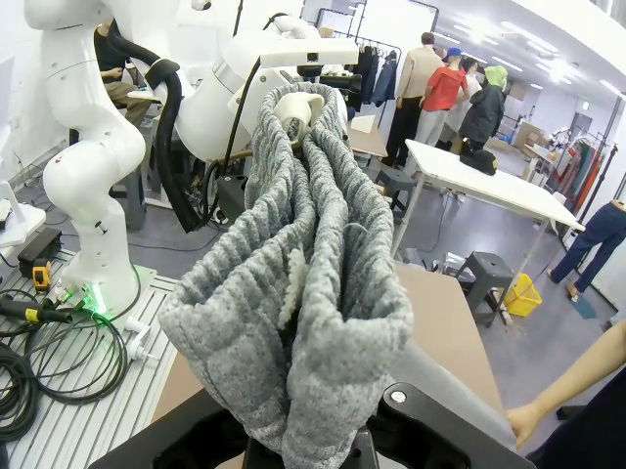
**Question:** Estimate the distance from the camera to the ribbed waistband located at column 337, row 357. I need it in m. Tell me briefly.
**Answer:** The depth is 0.06 m.

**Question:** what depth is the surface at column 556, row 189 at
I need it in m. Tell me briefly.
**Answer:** 3.99 m or so.

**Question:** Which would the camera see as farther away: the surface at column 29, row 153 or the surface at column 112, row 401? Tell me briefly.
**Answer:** Farther: the surface at column 29, row 153

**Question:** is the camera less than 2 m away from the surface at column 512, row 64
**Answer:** Nope

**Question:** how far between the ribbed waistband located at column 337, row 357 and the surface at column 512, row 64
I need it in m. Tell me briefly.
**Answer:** Just about 6.20 m.

